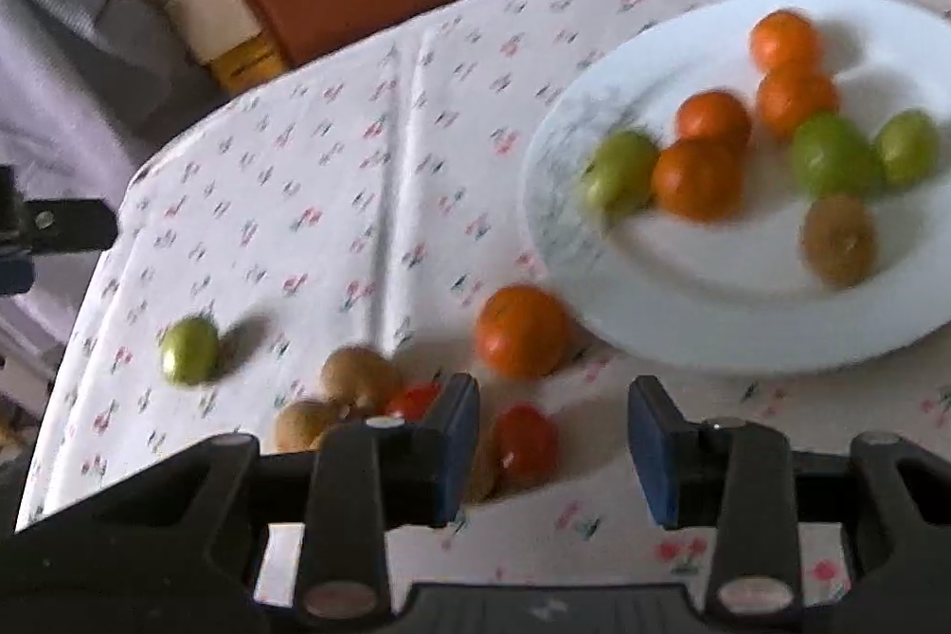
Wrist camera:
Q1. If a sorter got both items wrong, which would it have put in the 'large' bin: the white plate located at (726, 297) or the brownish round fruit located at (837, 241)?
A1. The brownish round fruit.

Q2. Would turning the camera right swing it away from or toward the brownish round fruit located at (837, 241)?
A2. Toward.

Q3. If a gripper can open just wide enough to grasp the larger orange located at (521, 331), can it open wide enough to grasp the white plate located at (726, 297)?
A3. No.

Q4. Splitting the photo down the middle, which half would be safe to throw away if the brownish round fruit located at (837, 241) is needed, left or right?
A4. Left.

